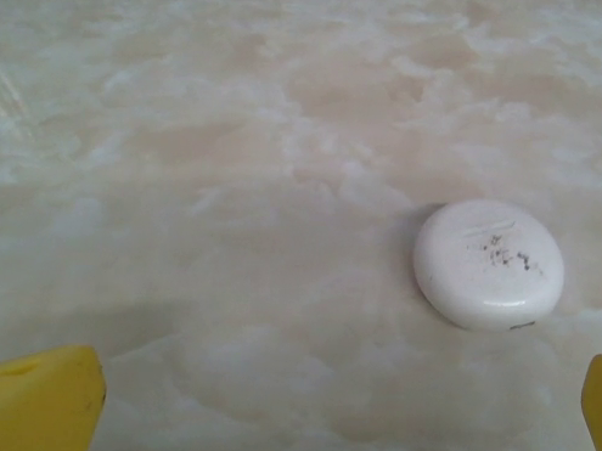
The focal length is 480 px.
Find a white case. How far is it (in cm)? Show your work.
Position in the image: (490, 263)
Endpoints: (414, 265), (563, 265)
Apparent size = 563 - 414 = 149 px
Physical size ≈ 4.8 cm
Depth = focal length · physical size / apparent size = 480 · 4.8 / 149 = 15.5 cm
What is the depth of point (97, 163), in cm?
21.1
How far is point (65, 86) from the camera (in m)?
0.249
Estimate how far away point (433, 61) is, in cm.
26.6
